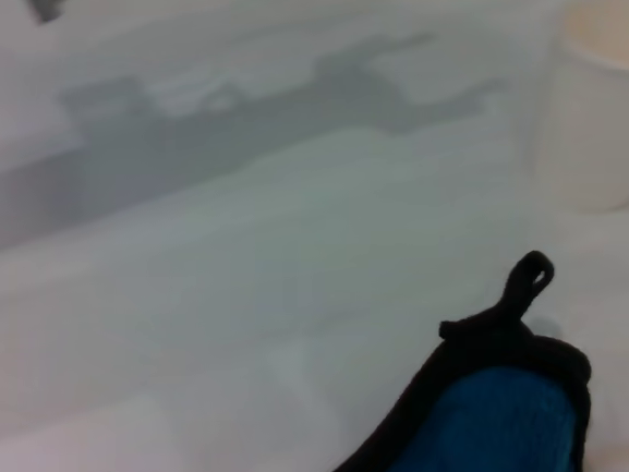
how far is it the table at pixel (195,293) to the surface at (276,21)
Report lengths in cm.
roughly 24.3 cm
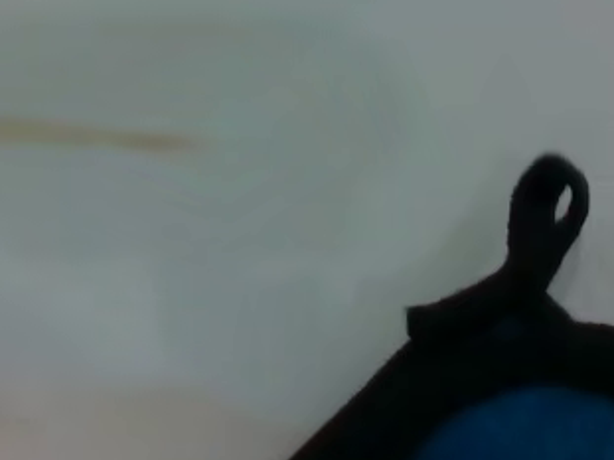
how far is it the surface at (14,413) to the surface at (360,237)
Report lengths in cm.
roughly 7.9 cm
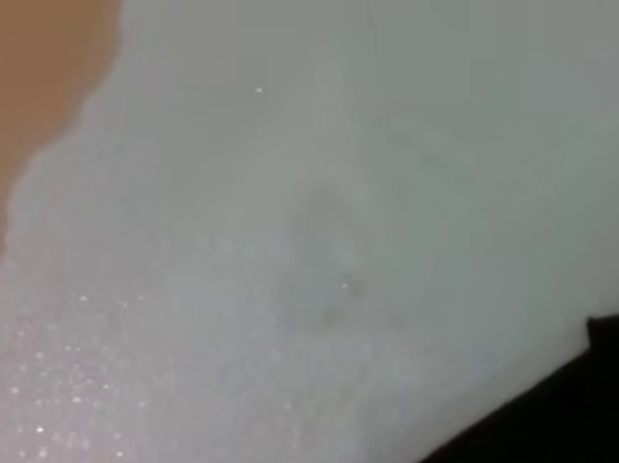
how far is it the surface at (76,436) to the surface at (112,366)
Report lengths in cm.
roughly 1.3 cm
